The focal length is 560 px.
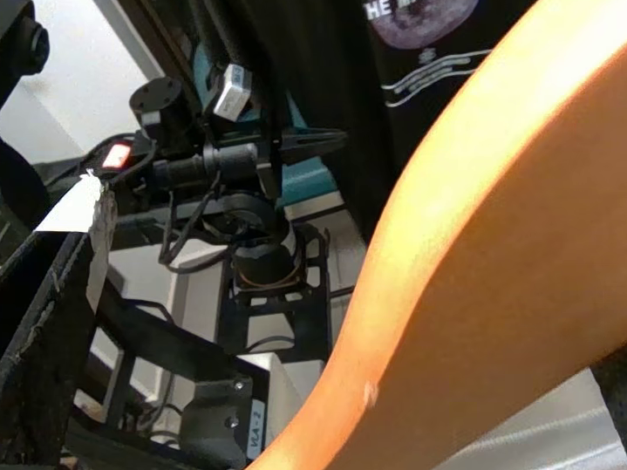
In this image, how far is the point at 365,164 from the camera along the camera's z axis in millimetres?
893

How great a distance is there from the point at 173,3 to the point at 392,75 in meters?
0.983

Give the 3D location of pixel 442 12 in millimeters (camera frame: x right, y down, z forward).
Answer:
(165, -287, 724)

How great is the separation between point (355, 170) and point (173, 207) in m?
0.356

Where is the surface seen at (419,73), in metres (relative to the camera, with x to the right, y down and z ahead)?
(0.145, -0.225, 0.783)

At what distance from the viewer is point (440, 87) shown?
80.1 cm

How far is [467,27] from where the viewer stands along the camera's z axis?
2.432 feet

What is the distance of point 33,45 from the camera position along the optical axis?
0.210 metres

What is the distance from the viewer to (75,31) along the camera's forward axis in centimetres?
148.2

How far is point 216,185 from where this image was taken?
620 millimetres

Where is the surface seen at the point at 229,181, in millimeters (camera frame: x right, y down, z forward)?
(-95, -61, 630)

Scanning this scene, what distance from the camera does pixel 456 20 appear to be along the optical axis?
2.402 feet

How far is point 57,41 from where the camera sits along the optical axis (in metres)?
1.490

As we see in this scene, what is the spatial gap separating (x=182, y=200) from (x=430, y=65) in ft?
1.279

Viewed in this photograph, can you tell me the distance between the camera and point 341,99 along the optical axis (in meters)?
0.805
